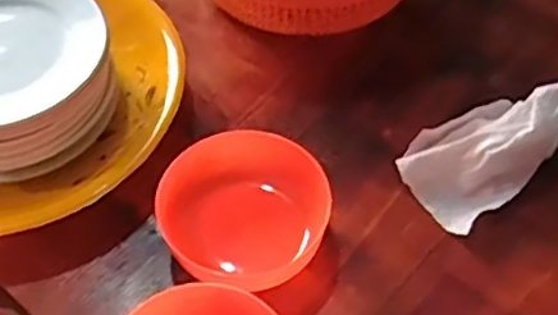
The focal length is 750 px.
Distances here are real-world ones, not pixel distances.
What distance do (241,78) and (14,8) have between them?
6.85 inches

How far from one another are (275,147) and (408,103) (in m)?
0.122

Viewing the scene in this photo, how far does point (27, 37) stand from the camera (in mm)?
495

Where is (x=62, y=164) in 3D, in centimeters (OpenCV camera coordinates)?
(-15.1, 0.5, 51.6)

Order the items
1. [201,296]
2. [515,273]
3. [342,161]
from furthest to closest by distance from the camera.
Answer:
1. [342,161]
2. [515,273]
3. [201,296]

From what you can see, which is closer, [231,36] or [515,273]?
[515,273]

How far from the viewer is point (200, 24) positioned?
23.86 inches

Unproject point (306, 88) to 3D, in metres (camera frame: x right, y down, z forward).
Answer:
(0.020, -0.050, 0.549)

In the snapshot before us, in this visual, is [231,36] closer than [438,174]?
No

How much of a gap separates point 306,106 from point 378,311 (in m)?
0.161

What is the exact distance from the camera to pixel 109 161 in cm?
50.0

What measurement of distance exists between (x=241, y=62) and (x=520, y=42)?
0.701 feet

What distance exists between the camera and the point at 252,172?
1.545 feet

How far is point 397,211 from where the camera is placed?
0.497m

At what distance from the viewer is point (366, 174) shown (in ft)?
1.680

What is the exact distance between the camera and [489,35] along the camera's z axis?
0.575 metres

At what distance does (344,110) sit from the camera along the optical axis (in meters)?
0.538

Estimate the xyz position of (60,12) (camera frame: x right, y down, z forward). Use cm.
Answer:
(-15.0, -10.0, 50.6)

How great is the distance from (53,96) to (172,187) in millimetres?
102

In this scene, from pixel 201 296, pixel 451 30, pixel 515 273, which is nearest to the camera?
pixel 201 296

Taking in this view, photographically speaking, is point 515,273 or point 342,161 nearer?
point 515,273

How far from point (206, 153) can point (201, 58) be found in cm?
14.7

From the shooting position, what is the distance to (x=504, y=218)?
18.91 inches
